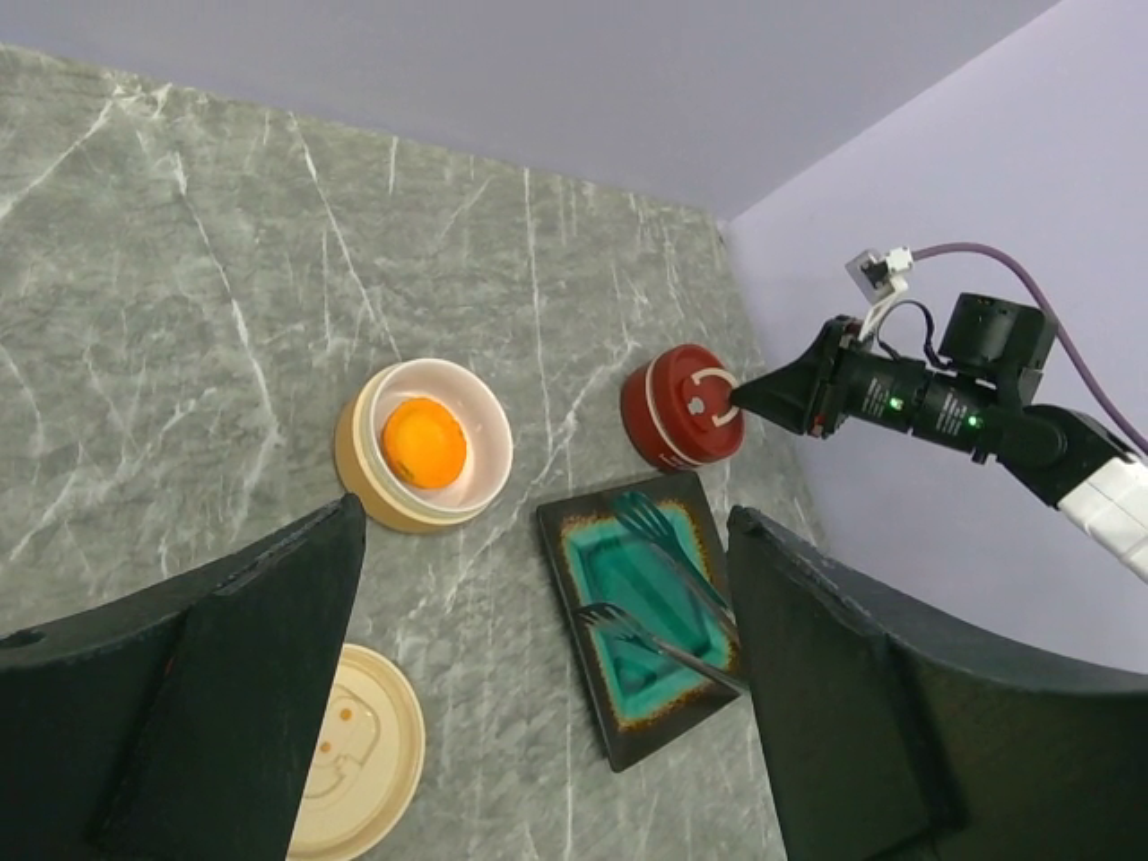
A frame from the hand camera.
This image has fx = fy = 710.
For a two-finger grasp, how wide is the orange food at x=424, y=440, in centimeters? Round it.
Probably around 6 cm.
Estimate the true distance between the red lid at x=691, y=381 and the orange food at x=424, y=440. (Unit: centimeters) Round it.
Estimated: 29 cm.
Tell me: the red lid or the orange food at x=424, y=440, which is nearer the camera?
Closer: the orange food
